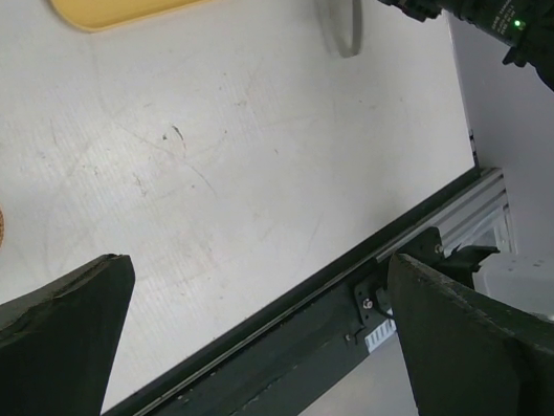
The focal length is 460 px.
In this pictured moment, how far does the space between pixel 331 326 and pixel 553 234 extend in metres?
0.481

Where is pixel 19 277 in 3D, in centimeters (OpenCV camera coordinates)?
(-23.3, 6.2, 40.1)

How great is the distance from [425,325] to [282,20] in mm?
492

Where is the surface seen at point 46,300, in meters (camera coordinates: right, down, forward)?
(-0.051, 0.020, 0.098)

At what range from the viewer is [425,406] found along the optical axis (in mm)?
116

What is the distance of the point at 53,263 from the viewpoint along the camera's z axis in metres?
0.416

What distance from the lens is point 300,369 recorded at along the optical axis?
60.0cm

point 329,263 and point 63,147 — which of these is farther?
point 329,263

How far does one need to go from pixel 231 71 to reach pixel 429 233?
412 mm

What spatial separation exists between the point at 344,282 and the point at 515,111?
0.421 meters

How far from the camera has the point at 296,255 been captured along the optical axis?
579 millimetres

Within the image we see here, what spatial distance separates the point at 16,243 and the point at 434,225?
23.26 inches

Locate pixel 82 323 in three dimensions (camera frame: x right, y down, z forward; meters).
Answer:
(-0.048, 0.028, 0.110)

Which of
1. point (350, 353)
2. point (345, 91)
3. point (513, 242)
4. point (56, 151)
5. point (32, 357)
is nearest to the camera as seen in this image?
point (32, 357)

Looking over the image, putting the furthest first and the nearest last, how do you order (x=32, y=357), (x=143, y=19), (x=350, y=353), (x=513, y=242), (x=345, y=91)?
(x=513, y=242) > (x=350, y=353) > (x=345, y=91) > (x=143, y=19) > (x=32, y=357)

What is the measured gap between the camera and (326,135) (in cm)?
59.1

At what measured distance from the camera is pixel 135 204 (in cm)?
45.6

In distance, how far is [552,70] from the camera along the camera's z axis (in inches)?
15.40

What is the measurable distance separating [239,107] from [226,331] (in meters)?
0.260

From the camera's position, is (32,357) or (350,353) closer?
(32,357)

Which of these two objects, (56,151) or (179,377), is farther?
(179,377)

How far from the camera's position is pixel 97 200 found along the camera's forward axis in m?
0.435

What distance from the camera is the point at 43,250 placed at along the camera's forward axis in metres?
0.410
